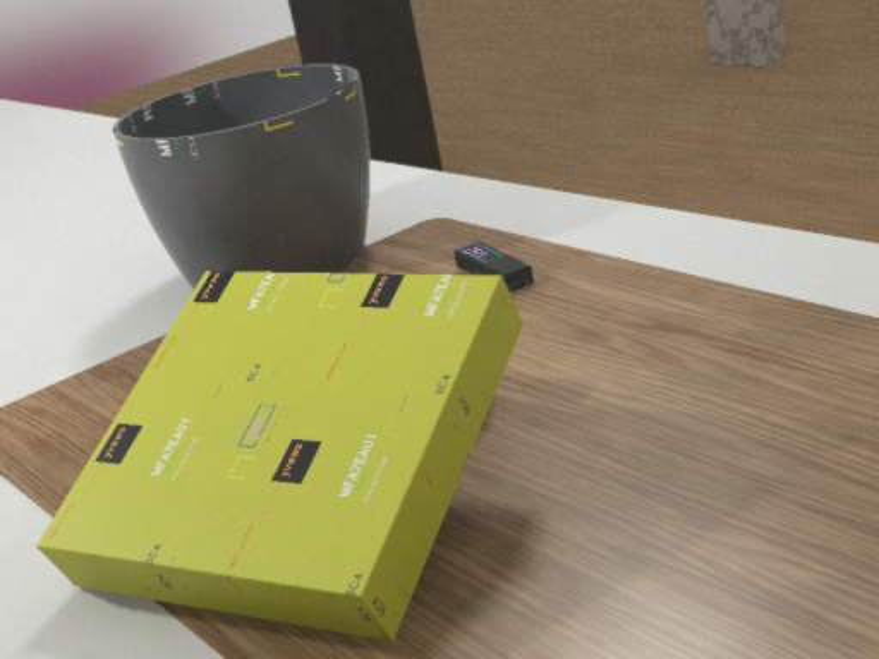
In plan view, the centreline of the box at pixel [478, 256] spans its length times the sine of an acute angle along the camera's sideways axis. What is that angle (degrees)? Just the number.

23

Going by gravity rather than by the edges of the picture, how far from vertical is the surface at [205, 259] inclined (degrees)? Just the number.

15

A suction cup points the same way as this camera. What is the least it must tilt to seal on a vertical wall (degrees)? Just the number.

23

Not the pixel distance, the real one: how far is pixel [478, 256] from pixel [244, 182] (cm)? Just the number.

14.1

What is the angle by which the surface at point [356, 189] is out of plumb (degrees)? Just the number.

12

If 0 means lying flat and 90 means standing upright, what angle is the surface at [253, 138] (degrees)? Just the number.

89

